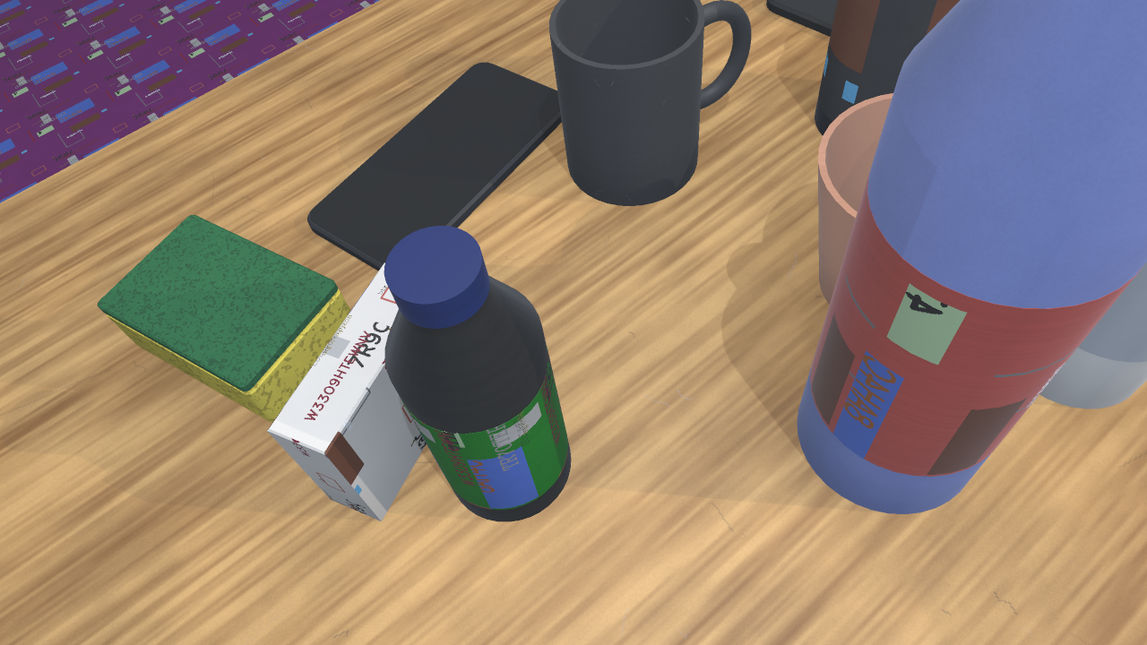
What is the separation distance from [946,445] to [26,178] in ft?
5.37

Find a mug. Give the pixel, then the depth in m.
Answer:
(638, 104), 0.381 m

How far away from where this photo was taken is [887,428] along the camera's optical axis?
279mm

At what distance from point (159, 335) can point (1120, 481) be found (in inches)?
16.82

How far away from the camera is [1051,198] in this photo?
17.8 centimetres

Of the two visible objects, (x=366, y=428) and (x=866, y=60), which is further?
(x=866, y=60)

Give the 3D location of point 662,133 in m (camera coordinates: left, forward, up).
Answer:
(-0.045, 0.400, 0.095)

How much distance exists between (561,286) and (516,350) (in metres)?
0.15

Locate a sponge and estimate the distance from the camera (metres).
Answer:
(228, 313), 0.376 metres

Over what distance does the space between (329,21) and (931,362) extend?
5.344ft

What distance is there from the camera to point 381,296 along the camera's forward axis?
1.082 feet

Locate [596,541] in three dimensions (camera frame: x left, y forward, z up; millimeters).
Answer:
(-10, 337, -93)

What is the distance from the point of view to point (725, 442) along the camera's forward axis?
0.36m

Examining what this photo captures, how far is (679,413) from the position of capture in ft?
1.20

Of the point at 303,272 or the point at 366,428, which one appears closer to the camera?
the point at 366,428

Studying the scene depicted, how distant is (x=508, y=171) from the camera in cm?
45.7

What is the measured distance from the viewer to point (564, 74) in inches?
15.20

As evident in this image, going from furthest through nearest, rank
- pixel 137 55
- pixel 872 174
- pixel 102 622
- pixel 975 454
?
pixel 137 55
pixel 102 622
pixel 975 454
pixel 872 174

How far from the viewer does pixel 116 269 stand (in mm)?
450
